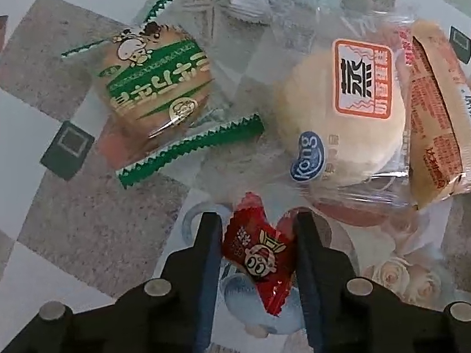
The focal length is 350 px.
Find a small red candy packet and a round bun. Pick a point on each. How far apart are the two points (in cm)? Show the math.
Small red candy packet: pixel (256, 246), depth ≈ 11.2 cm
Round bun: pixel (368, 142), depth ≈ 12.5 cm
Difference across the image ≈ 5.5 cm
Depth difference = 12.5 - 11.2 = 1.3 cm
Straight-line distance = √(difference across the image² + depth difference²) = √(5.5² + 1.3²) = 5.7 cm
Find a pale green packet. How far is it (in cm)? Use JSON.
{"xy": [218, 121], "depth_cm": 15.6}
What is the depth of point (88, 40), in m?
0.162
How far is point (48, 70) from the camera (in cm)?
15.4
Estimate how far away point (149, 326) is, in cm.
6.7
